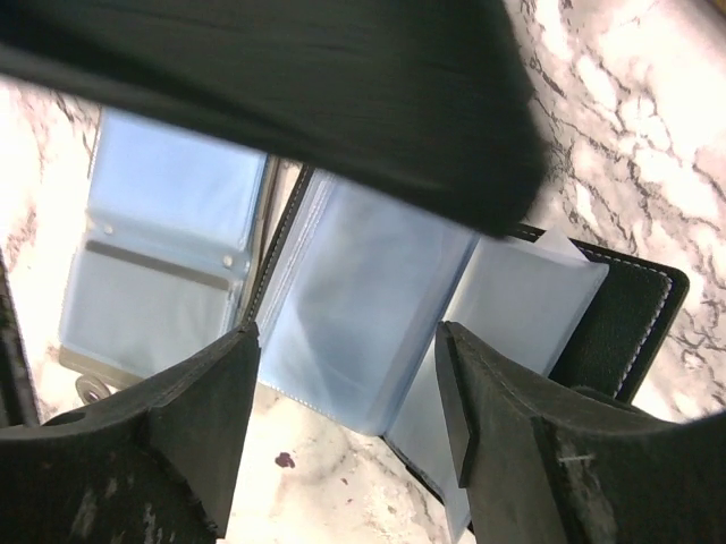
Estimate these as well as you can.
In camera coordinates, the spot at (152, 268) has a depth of 21.5 centimeters.
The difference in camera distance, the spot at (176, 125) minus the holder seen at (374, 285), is -12.5 centimeters.
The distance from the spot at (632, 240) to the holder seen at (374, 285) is 10.2 centimeters.
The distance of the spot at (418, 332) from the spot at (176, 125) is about 13.6 centimeters.
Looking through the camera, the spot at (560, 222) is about 17.8 centimeters away.
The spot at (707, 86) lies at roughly 16.4 centimeters from the camera.
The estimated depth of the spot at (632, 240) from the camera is 17.1 centimeters.
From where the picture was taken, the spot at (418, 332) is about 17.4 centimeters away.
